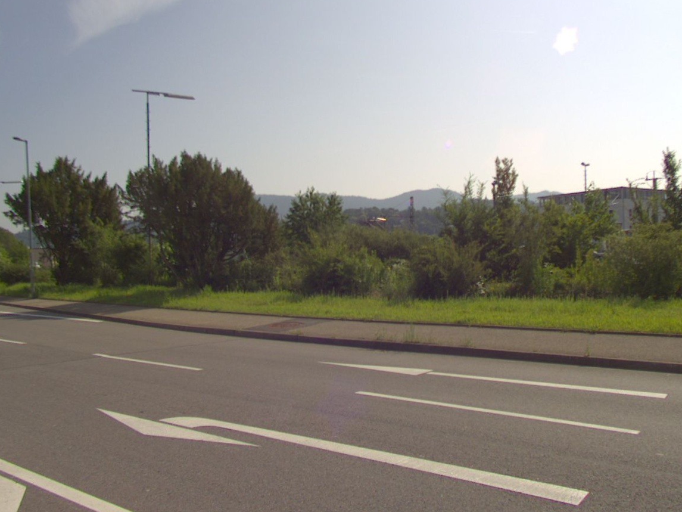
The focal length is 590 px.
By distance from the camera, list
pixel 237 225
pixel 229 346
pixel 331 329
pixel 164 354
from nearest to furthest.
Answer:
pixel 164 354 < pixel 229 346 < pixel 331 329 < pixel 237 225

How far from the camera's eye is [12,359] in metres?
10.9

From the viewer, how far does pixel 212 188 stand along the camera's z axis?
79.2 feet

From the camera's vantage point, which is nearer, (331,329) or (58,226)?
(331,329)

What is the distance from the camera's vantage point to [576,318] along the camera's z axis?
1159cm

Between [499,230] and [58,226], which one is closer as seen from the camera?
[499,230]

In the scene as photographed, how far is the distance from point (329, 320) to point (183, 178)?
12.8 meters

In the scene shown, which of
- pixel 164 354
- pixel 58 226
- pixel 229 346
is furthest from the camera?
pixel 58 226

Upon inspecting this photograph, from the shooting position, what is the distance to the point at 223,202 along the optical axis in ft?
75.8

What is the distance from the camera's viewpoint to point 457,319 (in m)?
12.7

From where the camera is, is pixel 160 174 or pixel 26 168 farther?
pixel 26 168

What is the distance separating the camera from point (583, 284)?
52.6ft

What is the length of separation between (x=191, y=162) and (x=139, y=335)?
12.2m

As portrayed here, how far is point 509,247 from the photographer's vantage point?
65.3 feet

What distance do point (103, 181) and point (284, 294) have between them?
779 inches

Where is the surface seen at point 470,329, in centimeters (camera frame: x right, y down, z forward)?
(263, 144, 1192)

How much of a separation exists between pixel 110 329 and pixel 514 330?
1100 cm

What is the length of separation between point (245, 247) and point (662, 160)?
54.4ft

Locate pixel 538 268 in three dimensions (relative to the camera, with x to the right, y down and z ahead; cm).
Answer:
(551, 33, 1634)

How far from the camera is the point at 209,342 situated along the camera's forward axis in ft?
42.4

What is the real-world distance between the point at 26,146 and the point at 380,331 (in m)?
26.0

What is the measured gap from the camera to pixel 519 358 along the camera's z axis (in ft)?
30.6

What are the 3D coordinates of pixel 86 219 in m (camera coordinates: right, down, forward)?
(-14.43, -1.99, 34.25)
